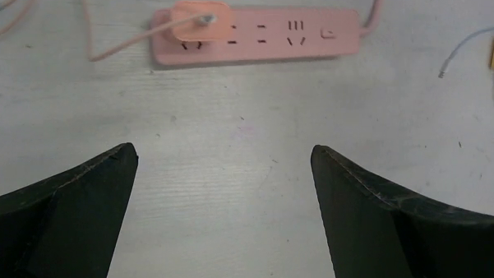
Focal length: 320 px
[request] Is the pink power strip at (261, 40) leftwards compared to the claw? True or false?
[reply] False
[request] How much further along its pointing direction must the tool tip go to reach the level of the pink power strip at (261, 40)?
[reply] 15.2 centimeters
